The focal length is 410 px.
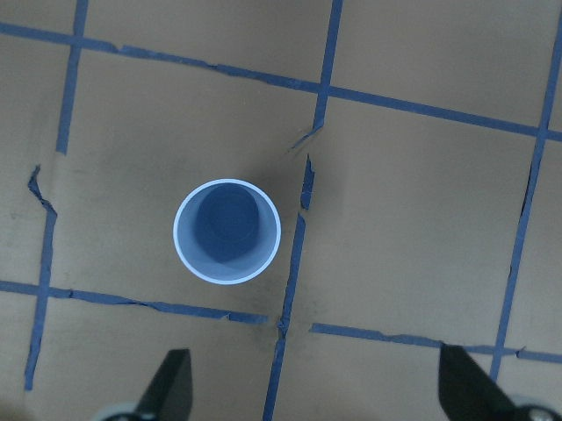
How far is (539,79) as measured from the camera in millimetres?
416

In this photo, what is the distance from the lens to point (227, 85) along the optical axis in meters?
0.388

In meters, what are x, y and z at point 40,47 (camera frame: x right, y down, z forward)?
(-0.225, -0.147, 0.370)

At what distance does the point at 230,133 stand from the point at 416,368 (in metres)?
0.311

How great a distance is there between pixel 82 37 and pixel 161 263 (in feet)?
0.733

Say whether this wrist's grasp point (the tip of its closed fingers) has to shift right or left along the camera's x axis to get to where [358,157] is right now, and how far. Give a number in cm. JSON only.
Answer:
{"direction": "right", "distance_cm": 6.1}

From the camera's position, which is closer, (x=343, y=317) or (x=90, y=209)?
(x=90, y=209)

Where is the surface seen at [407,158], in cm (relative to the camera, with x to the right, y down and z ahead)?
(12.3, -5.0, 41.0)

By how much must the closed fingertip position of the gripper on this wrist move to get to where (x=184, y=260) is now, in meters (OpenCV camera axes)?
(-0.085, -0.021, 0.137)

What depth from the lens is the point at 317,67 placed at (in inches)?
15.53

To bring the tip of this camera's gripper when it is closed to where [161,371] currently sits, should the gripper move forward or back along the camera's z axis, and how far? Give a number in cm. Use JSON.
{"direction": "back", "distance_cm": 3.2}

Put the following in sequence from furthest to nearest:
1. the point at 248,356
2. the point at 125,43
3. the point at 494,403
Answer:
the point at 248,356
the point at 125,43
the point at 494,403

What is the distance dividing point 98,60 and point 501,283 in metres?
0.461

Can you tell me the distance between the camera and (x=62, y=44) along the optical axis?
14.64 inches

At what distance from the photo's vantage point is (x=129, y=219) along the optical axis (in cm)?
39.0

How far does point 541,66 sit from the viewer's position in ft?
1.361

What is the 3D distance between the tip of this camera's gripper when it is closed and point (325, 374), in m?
0.285

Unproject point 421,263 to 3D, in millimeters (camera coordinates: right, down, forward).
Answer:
(139, 58, 420)

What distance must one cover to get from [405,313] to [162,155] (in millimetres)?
292

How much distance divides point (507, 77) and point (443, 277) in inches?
8.48

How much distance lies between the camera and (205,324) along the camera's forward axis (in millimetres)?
405

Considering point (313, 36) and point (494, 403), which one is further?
point (313, 36)

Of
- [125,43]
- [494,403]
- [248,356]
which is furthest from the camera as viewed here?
[248,356]

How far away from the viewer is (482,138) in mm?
415

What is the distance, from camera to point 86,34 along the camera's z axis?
0.373 metres

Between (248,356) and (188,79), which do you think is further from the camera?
(248,356)

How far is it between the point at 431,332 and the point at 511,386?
11.4 cm
